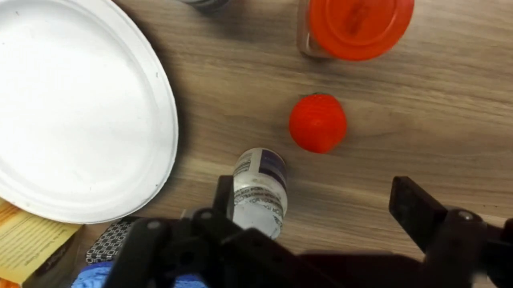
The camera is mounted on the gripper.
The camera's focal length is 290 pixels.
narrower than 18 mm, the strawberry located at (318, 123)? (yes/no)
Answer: No
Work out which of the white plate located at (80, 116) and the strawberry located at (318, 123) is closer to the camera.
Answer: strawberry
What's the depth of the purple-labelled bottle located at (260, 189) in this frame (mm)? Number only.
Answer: 194
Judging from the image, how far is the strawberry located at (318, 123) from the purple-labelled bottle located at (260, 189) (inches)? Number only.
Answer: 2.4
